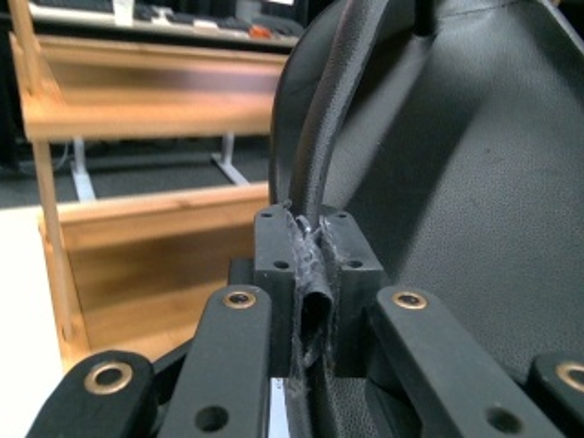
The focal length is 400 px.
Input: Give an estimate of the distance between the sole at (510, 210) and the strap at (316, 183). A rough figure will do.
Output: 122 millimeters
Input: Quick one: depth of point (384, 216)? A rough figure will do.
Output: 180 millimeters
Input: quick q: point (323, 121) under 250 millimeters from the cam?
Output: Yes
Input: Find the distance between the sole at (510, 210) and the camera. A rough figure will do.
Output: 192 millimeters
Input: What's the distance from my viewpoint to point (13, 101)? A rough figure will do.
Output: 1742 millimeters
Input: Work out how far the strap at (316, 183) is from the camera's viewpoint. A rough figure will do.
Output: 115 millimeters
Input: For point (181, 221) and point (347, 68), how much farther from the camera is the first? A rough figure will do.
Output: 352 millimeters
